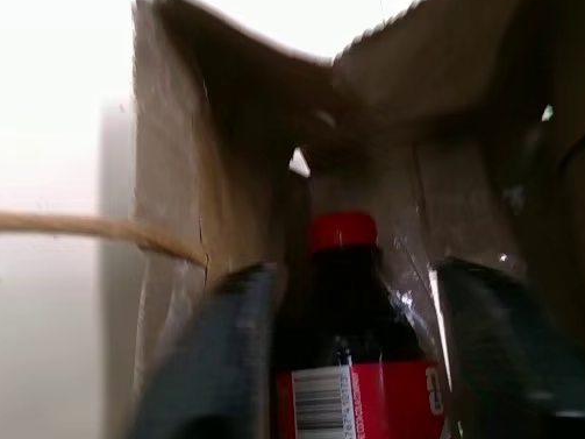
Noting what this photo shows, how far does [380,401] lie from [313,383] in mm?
17

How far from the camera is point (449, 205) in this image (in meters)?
0.158

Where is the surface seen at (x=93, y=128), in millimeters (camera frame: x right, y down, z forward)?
(-71, -33, 167)

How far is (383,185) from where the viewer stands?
6.17 inches

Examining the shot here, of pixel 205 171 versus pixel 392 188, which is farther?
pixel 392 188

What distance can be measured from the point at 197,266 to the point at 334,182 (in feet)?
0.257

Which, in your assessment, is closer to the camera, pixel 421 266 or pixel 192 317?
pixel 192 317

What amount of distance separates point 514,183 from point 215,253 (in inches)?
4.22

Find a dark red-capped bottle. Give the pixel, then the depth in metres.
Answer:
[352,420], 0.106 metres

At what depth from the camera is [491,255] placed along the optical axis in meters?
0.139

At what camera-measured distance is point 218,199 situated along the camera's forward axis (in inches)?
4.17

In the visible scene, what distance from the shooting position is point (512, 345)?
0.065 m

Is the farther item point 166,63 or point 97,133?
point 97,133

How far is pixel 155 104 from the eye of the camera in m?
0.090

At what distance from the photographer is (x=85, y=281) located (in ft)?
0.483

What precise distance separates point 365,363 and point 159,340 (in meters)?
0.056

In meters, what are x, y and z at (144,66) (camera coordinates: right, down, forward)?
(-0.029, -0.029, 0.090)

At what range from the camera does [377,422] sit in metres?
0.105
